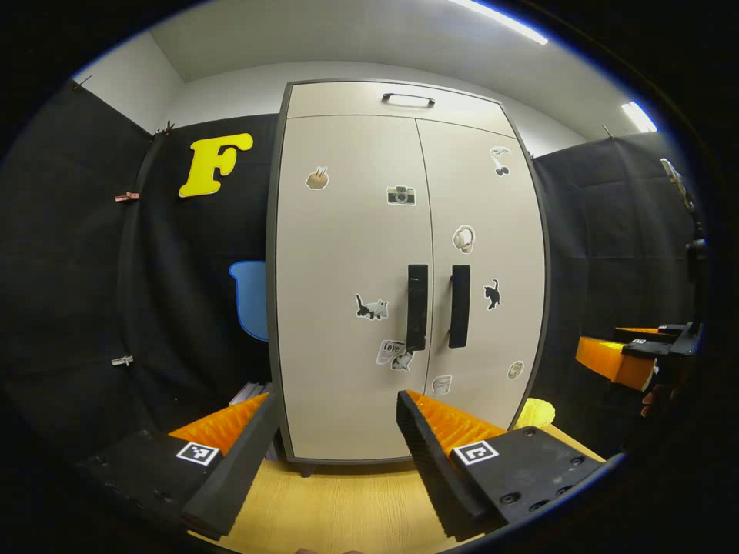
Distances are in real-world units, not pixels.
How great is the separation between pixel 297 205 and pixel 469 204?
289 millimetres

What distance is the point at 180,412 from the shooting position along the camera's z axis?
0.620 meters

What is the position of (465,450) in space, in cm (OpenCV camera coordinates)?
(4.0, 7.5, 6.7)

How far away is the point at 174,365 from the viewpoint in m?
0.633

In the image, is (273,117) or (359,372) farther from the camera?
(273,117)

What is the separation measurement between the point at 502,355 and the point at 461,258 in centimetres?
22.0

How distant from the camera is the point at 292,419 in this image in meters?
0.373

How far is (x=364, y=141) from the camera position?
1.225 ft

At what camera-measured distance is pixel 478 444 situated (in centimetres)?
7.0

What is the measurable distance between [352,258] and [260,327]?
1.734 ft

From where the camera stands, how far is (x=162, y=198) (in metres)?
0.618

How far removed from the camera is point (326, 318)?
36.7 cm

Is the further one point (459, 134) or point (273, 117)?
point (273, 117)

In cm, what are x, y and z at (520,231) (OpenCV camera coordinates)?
(28.7, -9.6, 39.3)

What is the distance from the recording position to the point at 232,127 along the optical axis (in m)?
0.698

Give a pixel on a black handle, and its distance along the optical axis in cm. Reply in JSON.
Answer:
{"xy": [408, 99], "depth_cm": 38.5}

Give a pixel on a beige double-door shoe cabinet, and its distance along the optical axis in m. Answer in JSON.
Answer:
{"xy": [353, 254], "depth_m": 0.369}

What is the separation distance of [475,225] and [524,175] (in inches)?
7.93
